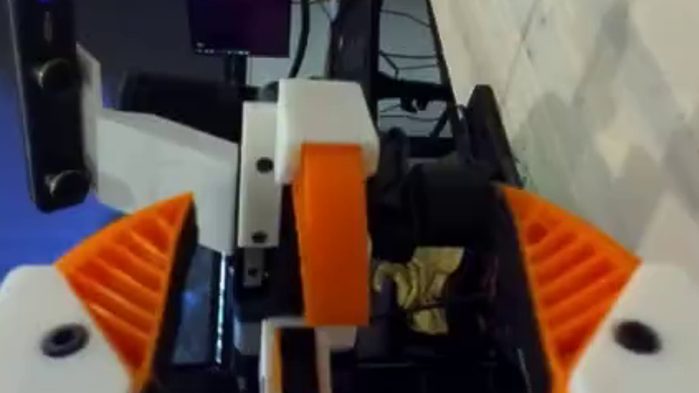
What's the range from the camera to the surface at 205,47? about 199.7 cm
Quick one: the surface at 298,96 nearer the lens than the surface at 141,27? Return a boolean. true
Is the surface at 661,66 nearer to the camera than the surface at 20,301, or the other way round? the surface at 20,301
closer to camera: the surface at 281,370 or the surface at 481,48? the surface at 281,370
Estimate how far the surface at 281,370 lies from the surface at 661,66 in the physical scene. about 23.0 cm
